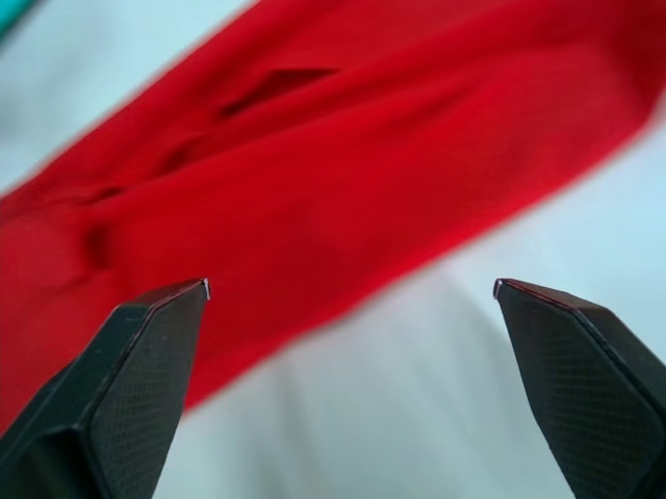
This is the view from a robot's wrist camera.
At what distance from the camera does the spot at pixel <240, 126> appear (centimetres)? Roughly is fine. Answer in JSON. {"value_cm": 22}
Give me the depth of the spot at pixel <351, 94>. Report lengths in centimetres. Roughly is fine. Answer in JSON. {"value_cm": 20}
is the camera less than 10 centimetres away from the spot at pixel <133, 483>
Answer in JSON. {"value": true}
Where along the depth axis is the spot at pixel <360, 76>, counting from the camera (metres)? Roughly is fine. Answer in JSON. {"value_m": 0.20}
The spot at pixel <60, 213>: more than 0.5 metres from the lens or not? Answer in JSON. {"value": false}
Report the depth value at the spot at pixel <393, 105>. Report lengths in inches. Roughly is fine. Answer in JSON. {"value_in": 8}
